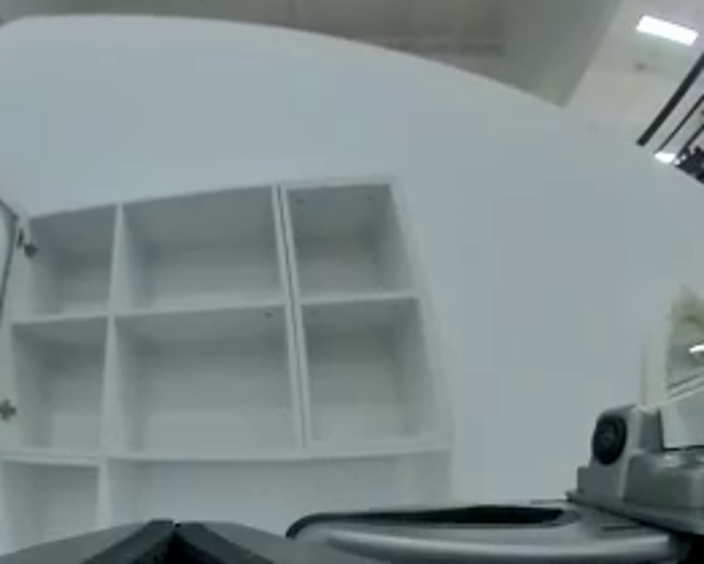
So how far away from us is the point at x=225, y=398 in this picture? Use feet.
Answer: 3.2 feet, roughly.
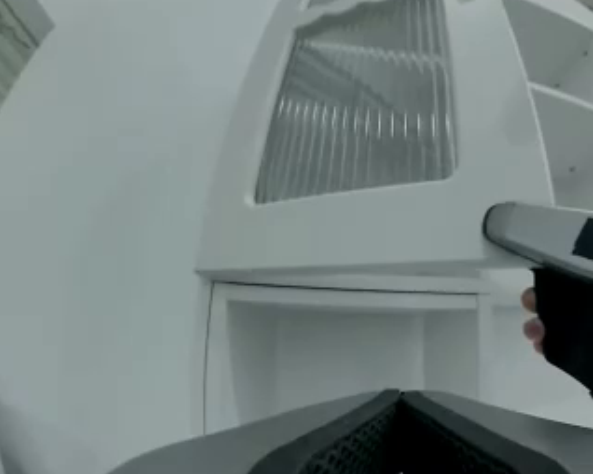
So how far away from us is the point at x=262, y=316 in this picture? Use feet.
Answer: 1.3 feet, roughly.
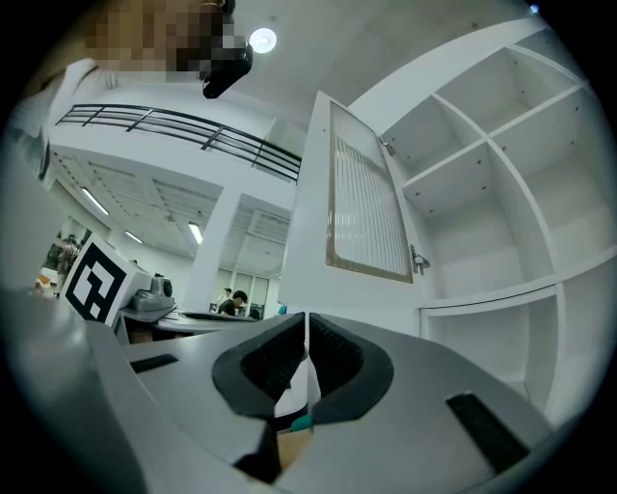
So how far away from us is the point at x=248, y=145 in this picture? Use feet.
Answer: 6.4 feet, roughly.
